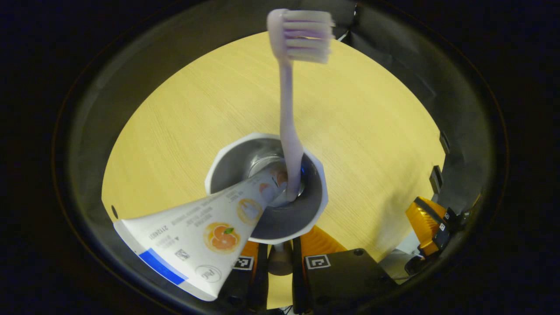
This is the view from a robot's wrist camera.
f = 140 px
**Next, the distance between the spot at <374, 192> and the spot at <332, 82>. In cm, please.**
Close to 25.3 centimetres.

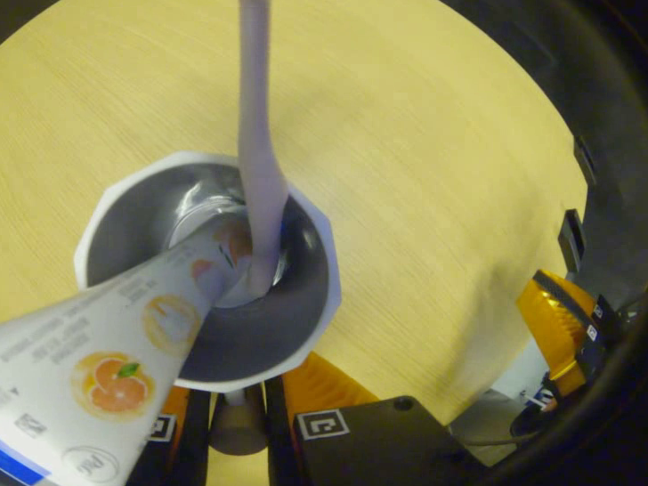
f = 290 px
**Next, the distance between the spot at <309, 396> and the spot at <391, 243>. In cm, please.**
Close to 15.0 centimetres.

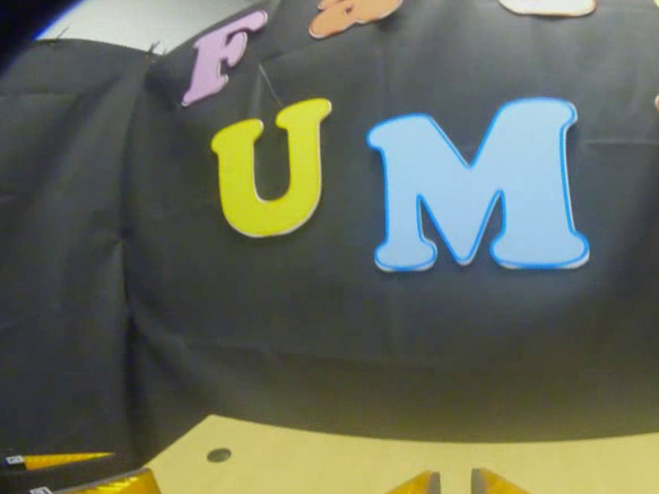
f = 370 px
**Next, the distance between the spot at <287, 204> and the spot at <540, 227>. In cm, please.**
Close to 46.0 centimetres.

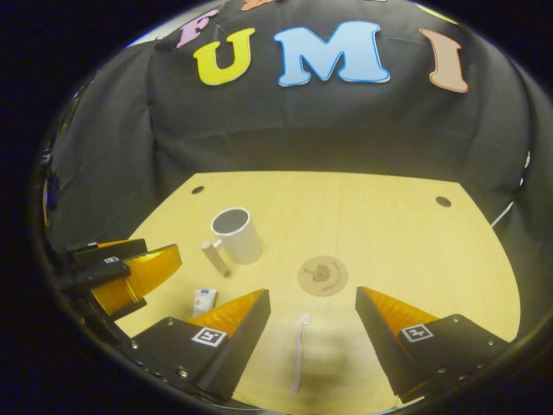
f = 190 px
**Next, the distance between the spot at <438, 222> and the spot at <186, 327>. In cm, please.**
Close to 50.2 centimetres.

